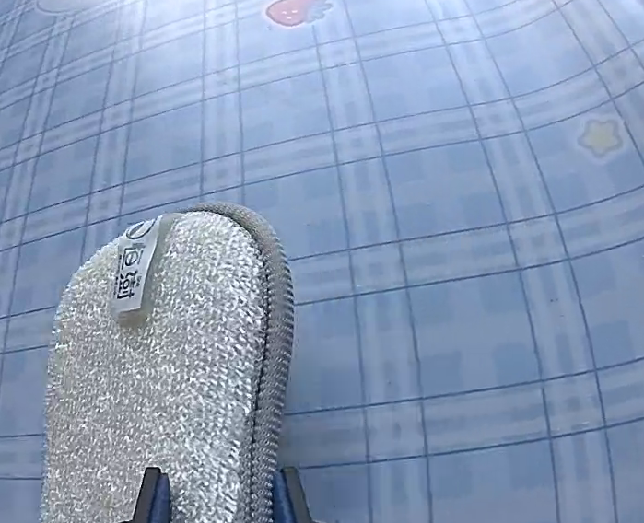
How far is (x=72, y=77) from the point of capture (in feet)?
0.86

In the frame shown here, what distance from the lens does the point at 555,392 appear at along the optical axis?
142 millimetres

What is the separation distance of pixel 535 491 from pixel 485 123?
0.12 m

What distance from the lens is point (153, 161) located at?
0.715ft

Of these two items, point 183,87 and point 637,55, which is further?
point 183,87

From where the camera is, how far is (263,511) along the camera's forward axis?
0.10m

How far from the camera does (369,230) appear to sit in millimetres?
179

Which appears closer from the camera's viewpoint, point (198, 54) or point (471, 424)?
point (471, 424)

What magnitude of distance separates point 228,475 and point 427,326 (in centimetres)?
7.8

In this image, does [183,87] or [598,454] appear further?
[183,87]

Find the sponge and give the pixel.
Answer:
(162, 389)

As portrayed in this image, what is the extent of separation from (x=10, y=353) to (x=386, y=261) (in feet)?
0.47

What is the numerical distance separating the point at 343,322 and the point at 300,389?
23mm

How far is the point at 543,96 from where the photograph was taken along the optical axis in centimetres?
18.3

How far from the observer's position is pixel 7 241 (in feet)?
0.72

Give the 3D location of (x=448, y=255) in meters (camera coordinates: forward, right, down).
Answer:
(0.169, 0.038, -0.002)

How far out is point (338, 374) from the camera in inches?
6.30

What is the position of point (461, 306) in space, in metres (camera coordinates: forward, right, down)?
(0.161, 0.040, 0.012)
